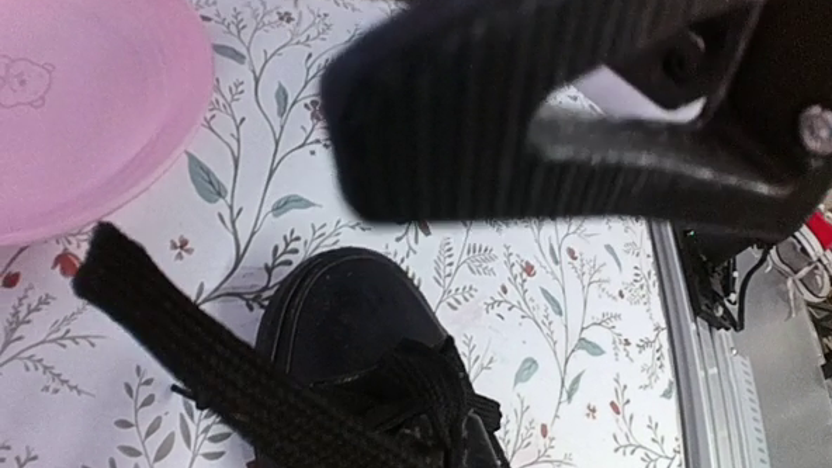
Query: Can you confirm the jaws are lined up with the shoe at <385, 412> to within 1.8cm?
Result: no
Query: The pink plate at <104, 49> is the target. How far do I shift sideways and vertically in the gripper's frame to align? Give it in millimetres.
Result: 176mm to the left; 68mm up
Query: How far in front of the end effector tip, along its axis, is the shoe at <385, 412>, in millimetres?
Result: 35mm
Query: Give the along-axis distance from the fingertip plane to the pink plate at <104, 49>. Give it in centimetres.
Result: 14.5cm
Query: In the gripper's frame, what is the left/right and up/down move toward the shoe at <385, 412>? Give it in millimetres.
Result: 20mm to the left; 38mm down
